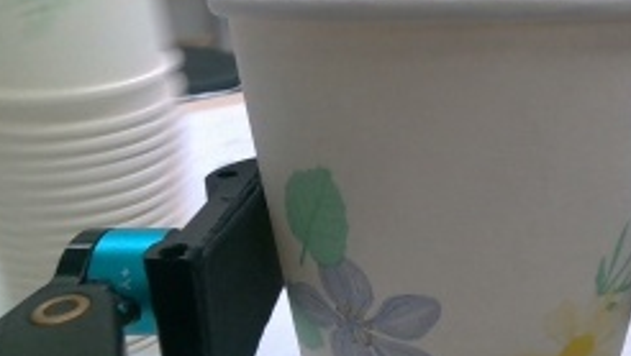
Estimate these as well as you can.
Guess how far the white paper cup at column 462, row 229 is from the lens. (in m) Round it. The white paper cup at column 462, row 229 sits about 0.06 m away.
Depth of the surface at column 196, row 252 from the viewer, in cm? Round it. Roughly 7 cm from the viewpoint.
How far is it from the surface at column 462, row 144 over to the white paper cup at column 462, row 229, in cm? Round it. ~1 cm
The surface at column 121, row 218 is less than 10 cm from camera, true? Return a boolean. false
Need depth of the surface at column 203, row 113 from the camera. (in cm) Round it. It's 44 cm away.
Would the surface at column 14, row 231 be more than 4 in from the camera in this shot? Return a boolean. true
